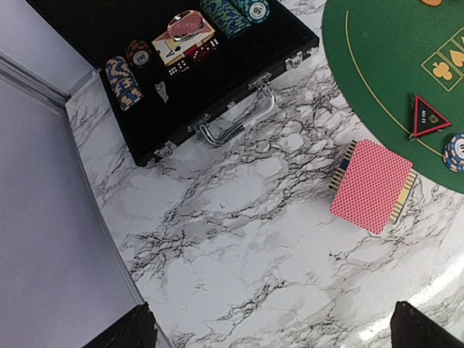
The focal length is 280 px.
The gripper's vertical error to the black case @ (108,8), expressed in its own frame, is 17.8 cm up.
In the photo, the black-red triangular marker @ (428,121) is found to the right of the gripper.
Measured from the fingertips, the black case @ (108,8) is 43.8 cm away.
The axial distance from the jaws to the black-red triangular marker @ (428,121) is 25.8 cm.
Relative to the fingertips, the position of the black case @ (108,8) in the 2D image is higher.
